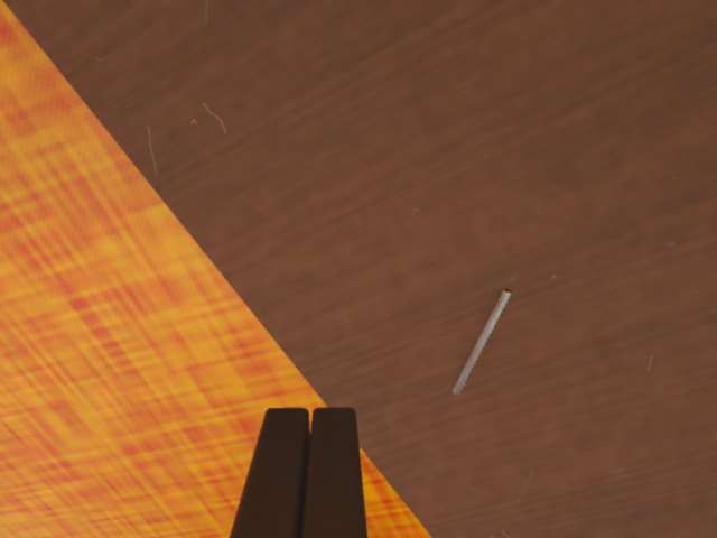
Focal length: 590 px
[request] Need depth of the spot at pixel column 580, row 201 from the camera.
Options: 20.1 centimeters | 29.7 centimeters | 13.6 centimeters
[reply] 20.1 centimeters
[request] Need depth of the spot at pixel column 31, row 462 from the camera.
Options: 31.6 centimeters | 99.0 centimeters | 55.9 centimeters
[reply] 31.6 centimeters
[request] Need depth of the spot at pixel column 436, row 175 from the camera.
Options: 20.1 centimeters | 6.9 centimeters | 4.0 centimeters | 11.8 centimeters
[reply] 20.1 centimeters
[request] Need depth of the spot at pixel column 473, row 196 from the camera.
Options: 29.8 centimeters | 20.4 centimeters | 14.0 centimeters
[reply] 20.4 centimeters
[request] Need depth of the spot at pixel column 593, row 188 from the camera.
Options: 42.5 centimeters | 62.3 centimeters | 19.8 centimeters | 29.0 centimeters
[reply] 19.8 centimeters
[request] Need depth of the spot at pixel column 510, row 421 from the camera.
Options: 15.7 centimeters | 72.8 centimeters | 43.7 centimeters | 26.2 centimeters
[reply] 26.2 centimeters
